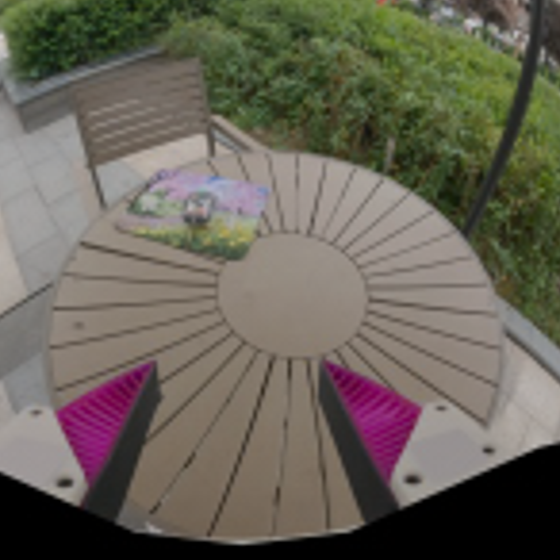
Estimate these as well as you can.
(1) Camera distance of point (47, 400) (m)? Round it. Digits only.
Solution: 1.06
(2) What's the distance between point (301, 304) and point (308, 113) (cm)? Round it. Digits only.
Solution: 196
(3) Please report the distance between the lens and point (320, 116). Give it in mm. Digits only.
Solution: 2012
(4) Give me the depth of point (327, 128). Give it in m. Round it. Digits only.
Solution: 2.04
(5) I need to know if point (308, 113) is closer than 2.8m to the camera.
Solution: Yes
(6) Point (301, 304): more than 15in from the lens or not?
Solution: Yes
